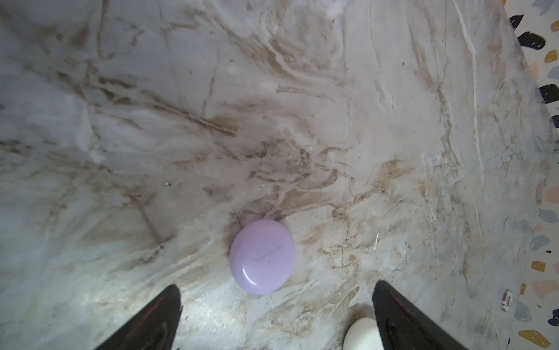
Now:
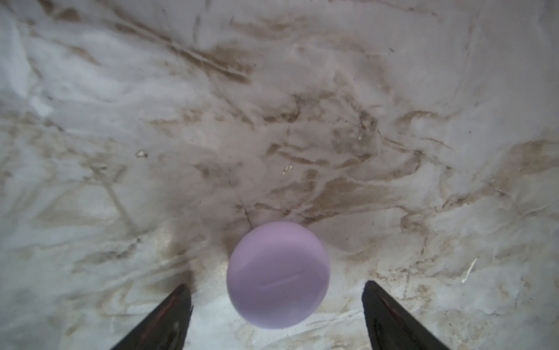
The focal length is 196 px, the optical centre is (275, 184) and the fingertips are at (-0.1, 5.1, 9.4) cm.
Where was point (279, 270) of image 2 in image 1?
[266, 247]
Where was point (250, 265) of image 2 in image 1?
[245, 249]
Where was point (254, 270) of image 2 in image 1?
[251, 250]
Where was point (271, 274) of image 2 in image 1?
[261, 250]
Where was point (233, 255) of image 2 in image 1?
[232, 247]
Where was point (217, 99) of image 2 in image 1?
[217, 146]
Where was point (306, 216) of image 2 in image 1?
[275, 216]
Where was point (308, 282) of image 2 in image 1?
[284, 253]
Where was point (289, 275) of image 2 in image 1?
[272, 250]
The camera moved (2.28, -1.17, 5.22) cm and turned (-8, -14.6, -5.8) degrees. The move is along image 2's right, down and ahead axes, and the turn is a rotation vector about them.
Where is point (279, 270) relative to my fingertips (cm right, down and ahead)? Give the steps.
Match in image 1: (266, 247)
Lens distortion: small
Without the rotation = (266, 247) rotated by (8, 14.6, 5.8) degrees = (311, 220)
Shift in y = 220 - 270 = -50 px
Pixels from centre = 220 - 184 = 36 px
Depth = (focal length × move down - pixels from centre × move ahead) / shift = (196 × (-1.17) - 36 × 5.22) / (-50) = (-229.32 - 187.92) / (-50) = -417.24 / (-50) = 8.3 cm
Right of the camera ≈ 0.2 cm
Down from the camera ≈ 3.4 cm
Offset = (right, down, depth) - fingertips = (0.2, 3.4, 8.3) - (-0.1, 5.1, 9.4) = (0.3, -1.7, -1.1) cm
Between the fingers? no
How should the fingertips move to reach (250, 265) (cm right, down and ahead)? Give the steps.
Match in image 1: (245, 249)
Lens distortion: small
Without the rotation = (245, 249) rotated by (8, 14.6, 5.8) degrees = (291, 219)
Shift in y = 219 - 265 = -46 px
Pixels from centre = 219 - 184 = 35 px
Depth = (focal length × move down - pixels from centre × move ahead) / shift = (196 × (-1.17) - 35 × 5.22) / (-46) = (-229.32 - 182.7) / (-46) = -412.02 / (-46) = 9.0 cm
Right of the camera ≈ -1.2 cm
Down from the camera ≈ 3.4 cm
Offset = (right, down, depth) - fingertips = (-1.2, 3.4, 9.0) - (-0.1, 5.1, 9.4) = (-1.1, -1.7, -0.4) cm
Between the fingers? maybe
